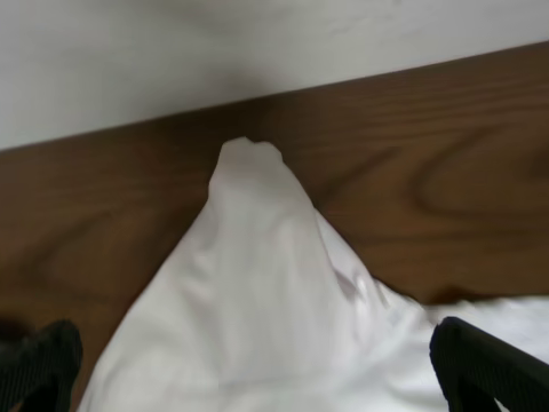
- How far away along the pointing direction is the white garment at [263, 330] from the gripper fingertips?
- around 12.2 cm
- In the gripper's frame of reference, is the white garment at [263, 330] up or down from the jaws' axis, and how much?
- down 11.7 cm
